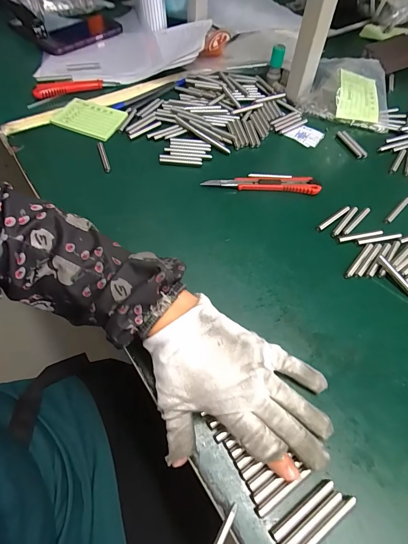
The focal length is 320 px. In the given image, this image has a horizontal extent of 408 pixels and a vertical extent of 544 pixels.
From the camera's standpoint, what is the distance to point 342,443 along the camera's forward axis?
0.263 m

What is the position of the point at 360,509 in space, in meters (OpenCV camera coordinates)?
(0.116, 0.177, 0.238)

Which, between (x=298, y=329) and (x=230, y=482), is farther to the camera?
(x=298, y=329)

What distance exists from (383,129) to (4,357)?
1055 mm

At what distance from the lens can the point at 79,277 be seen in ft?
0.803

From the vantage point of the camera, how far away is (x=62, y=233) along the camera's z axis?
24.7 cm

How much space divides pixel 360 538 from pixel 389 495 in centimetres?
3.9

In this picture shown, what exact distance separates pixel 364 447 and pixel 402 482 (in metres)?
0.034

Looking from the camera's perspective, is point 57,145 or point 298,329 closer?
point 298,329

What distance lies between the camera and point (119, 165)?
46.0 cm

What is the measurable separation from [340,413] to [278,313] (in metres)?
0.103

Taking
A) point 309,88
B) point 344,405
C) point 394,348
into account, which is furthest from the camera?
point 309,88

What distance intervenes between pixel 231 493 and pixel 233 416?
2.24 inches

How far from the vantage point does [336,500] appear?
0.778 ft

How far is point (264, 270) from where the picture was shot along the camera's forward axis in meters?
0.360

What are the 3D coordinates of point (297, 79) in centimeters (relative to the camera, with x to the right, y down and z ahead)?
(15.4, -31.8, 53.0)

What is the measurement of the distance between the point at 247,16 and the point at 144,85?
1.450ft

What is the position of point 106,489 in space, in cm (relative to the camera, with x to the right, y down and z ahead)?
(-11.7, 26.2, 38.7)

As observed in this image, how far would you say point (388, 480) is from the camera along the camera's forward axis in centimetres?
25.2

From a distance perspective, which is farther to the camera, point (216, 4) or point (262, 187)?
point (216, 4)

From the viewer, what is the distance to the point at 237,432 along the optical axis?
0.794ft

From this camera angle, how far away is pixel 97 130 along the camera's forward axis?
0.477 m

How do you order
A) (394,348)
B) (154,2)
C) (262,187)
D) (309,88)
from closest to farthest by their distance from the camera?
(394,348) → (262,187) → (309,88) → (154,2)
